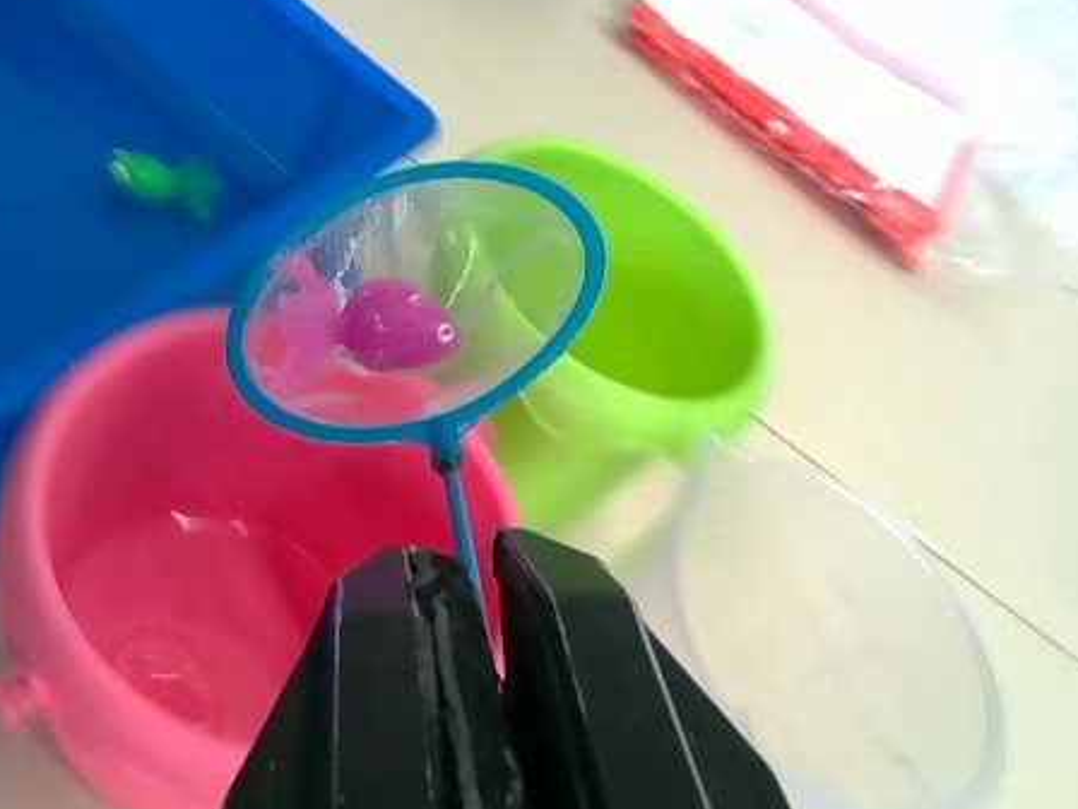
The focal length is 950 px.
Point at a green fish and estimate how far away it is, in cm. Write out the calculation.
Position in the image: (191, 186)
Endpoints: (111, 159), (218, 196)
Span in pixels = √((218 − 111)² + (196 − 159)²) = 113 px
Real span ≈ 3.8 cm
Depth = focal length × real span ÷ span in pixels = 950 × 3.8 ÷ 113 = 31.9 cm
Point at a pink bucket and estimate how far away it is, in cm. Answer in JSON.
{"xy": [174, 535], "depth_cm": 25.4}
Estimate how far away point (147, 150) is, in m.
0.334
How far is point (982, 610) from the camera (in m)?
0.409
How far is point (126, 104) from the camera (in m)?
0.342
